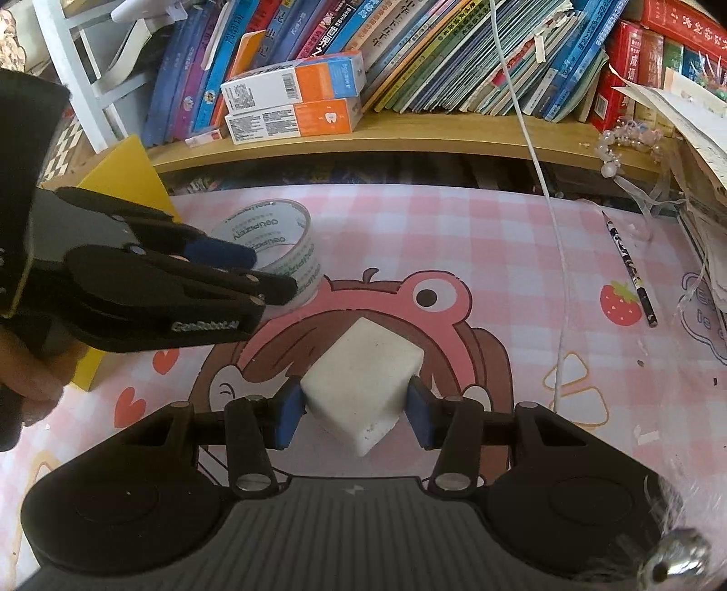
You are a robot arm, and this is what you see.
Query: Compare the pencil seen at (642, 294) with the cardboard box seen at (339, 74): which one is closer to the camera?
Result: Pretty sure it's the pencil.
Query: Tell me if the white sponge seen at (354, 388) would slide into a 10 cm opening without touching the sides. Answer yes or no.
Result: yes
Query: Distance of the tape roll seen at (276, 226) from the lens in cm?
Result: That's 26.6 cm.
